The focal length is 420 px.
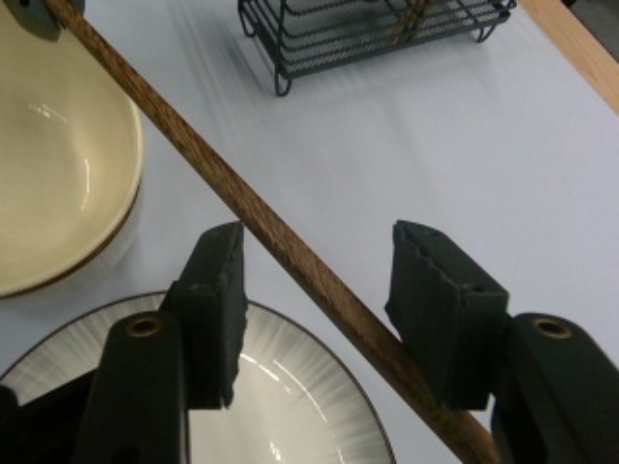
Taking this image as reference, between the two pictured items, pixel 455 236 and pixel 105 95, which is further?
pixel 455 236

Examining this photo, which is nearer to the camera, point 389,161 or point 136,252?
point 136,252

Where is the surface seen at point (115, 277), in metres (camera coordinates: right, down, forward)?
(-0.108, 0.025, 0.227)

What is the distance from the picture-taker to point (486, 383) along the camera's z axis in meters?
0.076

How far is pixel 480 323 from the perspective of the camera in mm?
73

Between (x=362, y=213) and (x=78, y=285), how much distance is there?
170 millimetres

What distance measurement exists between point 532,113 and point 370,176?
0.156 meters

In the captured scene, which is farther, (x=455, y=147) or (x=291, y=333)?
(x=455, y=147)

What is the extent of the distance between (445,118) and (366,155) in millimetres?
76

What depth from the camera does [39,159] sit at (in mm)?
198

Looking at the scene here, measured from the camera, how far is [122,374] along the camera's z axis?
0.059 meters

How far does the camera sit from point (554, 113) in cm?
34.6

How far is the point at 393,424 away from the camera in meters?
0.223

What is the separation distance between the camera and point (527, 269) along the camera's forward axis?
0.916 feet

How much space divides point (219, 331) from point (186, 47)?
29.1cm

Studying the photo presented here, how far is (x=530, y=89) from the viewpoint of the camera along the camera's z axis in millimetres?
353

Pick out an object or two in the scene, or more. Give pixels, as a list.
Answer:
- chopstick (279, 240)

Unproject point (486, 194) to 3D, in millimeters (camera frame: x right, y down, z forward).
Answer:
(122, -26, 299)
